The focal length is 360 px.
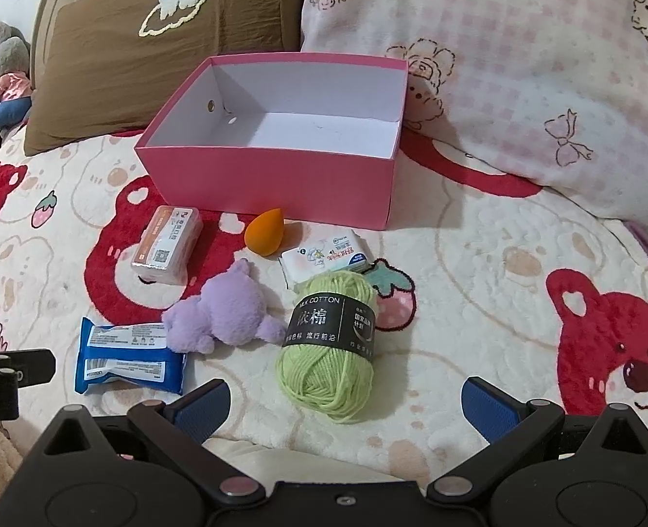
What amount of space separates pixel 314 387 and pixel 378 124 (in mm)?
386

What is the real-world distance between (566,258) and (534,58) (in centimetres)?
25.0

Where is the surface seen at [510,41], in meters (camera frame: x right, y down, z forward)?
(0.220, -0.280, 0.342)

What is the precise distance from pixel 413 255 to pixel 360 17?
0.329 metres

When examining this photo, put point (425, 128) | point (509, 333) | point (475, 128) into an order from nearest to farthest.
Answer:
point (509, 333), point (475, 128), point (425, 128)

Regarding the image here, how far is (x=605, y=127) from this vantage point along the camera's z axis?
0.324 m

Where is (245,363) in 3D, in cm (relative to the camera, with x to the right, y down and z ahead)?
(-7.4, 9.2, 32.6)

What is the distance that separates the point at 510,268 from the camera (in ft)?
1.173

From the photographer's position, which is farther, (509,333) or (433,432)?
(509,333)

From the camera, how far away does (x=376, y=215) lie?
37.8cm

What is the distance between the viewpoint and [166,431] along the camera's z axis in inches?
2.86

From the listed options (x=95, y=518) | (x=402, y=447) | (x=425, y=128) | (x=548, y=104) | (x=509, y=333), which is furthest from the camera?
(x=425, y=128)

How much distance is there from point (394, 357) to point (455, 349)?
0.058 meters

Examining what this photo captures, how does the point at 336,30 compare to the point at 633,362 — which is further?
the point at 336,30

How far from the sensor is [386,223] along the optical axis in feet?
1.272

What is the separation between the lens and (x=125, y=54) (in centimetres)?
48.7

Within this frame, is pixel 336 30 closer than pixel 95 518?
No

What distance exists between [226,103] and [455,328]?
46.5 centimetres

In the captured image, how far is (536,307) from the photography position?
32.7cm

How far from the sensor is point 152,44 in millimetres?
471

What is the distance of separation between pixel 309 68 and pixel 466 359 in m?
0.408

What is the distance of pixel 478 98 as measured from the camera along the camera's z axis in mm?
402

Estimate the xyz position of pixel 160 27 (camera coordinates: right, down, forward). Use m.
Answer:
(-0.270, -0.392, 0.460)
